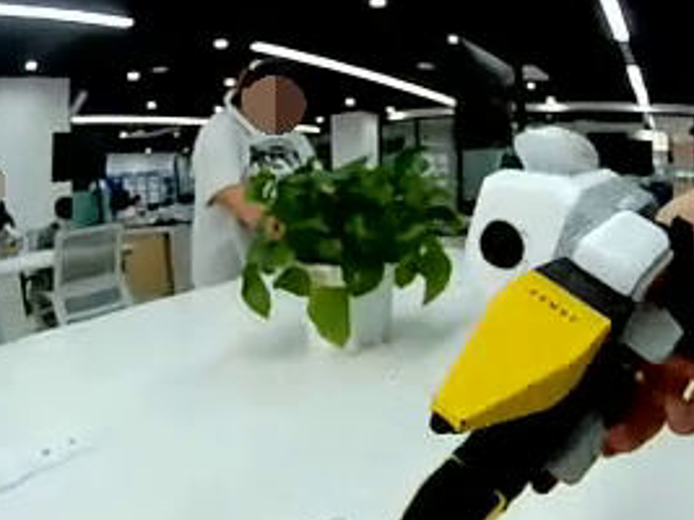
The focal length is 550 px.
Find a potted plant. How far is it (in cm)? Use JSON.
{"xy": [347, 235], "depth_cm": 74.6}
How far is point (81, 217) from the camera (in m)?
3.388
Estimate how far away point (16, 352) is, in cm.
87.1
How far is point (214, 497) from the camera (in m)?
0.423
